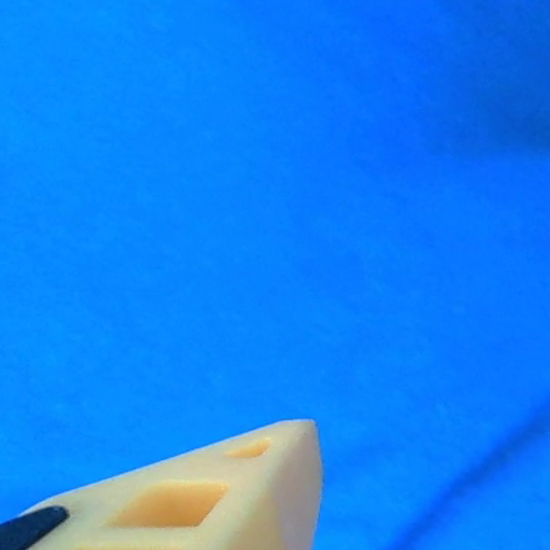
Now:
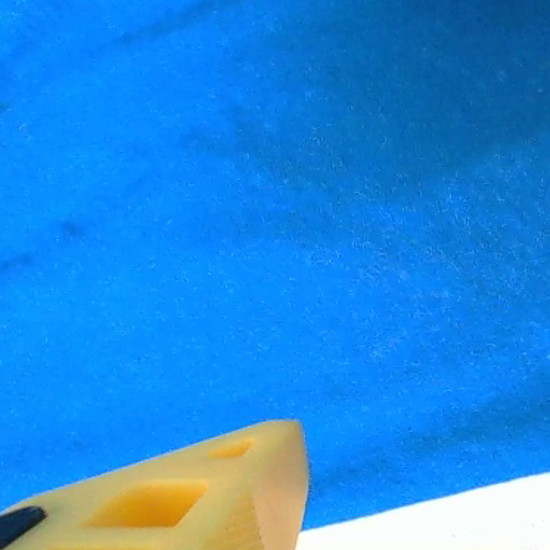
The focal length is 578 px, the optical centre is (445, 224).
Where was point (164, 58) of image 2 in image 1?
[517, 297]
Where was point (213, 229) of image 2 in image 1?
[500, 444]
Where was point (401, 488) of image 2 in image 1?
out of view
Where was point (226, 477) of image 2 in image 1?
on the gripper
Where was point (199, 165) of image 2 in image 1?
[511, 390]
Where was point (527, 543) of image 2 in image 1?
out of view
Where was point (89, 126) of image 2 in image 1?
[415, 327]
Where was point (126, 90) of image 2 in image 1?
[466, 311]
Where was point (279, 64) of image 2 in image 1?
out of view
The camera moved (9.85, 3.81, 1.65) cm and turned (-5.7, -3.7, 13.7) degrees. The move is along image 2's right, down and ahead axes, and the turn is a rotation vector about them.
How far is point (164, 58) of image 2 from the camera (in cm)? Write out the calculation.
In image 1: (517, 297)
Lens distortion: small
Corrected for the turn = (517, 297) rotated by (5.7, 3.7, -13.7) degrees = (563, 216)
Shift in x = 563 - 164 = 399 px
Pixels from centre = 563 - 445 = 118 px
Depth = (focal length * move right - pixels from centre * move ahead) / shift = (578 * 9.85 - 118 * 1.65) / 399 = (5693.3 - 194.7) / 399 = 5498.6 / 399 = 13.8 cm
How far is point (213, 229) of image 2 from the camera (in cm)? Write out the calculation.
In image 1: (500, 444)
Lens distortion: small
Corrected for the turn = (500, 444) rotated by (5.7, 3.7, -13.7) degrees = (578, 360)
Shift in x = 578 - 213 = 365 px
Pixels from centre = 578 - 445 = 133 px
Depth = (focal length * move right - pixels from centre * move ahead) / shift = (578 * 9.85 - 133 * 1.65) / 365 = (5693.3 - 219.45) / 365 = 5473.85 / 365 = 15.0 cm
